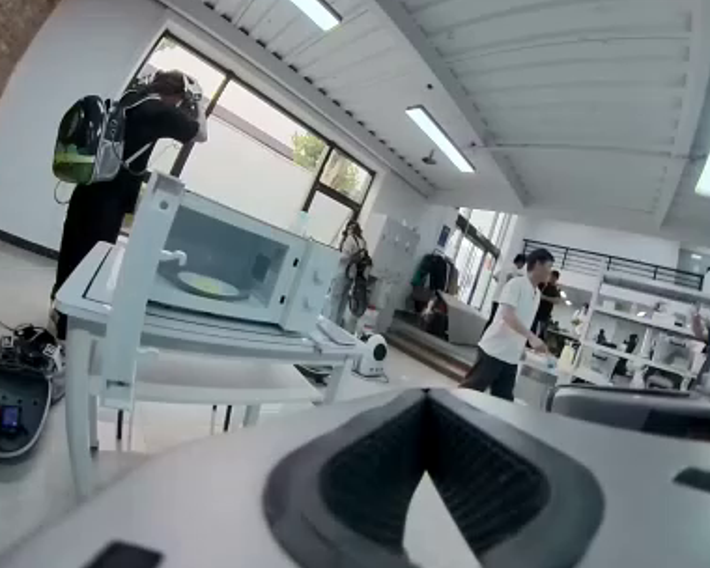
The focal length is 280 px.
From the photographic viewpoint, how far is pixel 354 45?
76.52 inches

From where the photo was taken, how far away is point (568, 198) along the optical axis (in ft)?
8.97

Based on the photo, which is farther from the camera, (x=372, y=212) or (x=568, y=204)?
(x=372, y=212)

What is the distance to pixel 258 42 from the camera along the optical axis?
234.0cm

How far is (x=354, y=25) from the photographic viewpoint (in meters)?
1.71

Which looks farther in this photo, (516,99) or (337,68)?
(337,68)

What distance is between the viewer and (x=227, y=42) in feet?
7.30

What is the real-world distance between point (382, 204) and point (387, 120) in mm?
1178

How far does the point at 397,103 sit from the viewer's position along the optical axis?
8.362 feet

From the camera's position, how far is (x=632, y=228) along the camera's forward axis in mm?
2201

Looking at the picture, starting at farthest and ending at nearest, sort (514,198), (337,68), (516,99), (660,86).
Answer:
(514,198) > (337,68) > (516,99) > (660,86)

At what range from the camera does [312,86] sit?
9.293 feet

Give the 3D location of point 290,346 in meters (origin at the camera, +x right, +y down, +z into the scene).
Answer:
(-0.154, 0.148, 0.685)

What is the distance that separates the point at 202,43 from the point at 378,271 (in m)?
3.25

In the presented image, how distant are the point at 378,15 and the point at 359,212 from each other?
2.67 m

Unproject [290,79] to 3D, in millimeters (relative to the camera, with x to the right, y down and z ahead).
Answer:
(-815, -2194, 2691)

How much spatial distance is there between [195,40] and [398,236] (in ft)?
10.65

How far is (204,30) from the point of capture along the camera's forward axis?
2123 mm

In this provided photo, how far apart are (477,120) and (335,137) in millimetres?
1902

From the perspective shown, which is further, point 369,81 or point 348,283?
point 348,283

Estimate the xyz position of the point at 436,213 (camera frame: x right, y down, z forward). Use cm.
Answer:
(121.4, -106.8, 406.5)

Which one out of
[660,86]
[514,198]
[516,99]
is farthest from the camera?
[514,198]

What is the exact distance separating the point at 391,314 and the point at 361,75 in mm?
2961
